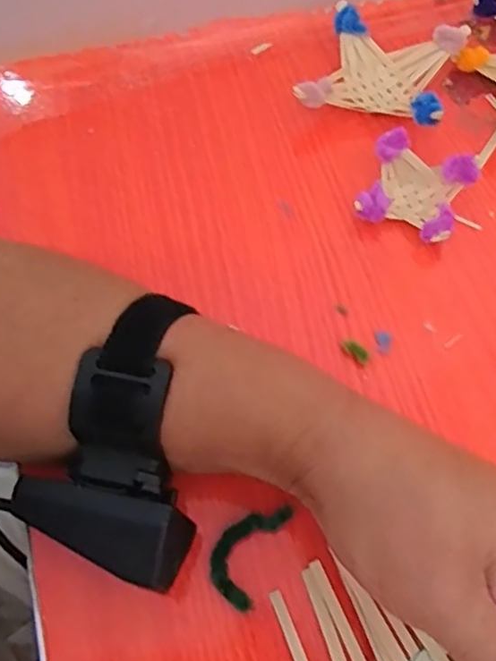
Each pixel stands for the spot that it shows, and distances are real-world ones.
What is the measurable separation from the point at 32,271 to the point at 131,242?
0.304 ft

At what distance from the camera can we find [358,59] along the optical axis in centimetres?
38.6

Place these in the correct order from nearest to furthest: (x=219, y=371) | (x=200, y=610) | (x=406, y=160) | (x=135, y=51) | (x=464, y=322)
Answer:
(x=219, y=371), (x=200, y=610), (x=464, y=322), (x=406, y=160), (x=135, y=51)

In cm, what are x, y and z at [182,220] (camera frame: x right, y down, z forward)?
(-3.7, -6.2, 34.7)

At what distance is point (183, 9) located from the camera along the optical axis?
1.256 ft

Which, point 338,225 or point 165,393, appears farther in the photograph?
point 338,225

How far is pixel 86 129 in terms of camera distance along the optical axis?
1.255 ft

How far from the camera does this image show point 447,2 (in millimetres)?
422

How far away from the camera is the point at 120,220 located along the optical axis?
0.348m

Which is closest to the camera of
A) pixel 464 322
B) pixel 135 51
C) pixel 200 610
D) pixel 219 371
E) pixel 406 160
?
pixel 219 371

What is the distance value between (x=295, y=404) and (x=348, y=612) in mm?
96

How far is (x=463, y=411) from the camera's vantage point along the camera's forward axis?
11.90 inches

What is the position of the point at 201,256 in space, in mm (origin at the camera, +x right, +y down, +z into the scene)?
(-25, -41, 340)

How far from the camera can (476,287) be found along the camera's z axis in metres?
0.326

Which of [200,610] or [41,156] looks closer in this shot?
[200,610]

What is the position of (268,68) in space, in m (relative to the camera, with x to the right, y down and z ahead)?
(0.014, -0.178, 0.410)

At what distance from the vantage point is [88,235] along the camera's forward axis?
1.129 ft

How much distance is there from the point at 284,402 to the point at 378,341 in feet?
0.351

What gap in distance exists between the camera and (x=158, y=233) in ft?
1.133

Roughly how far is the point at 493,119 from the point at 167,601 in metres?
0.330

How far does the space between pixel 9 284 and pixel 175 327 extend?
69 mm

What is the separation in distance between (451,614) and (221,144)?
27.9 cm

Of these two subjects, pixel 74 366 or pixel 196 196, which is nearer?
pixel 74 366
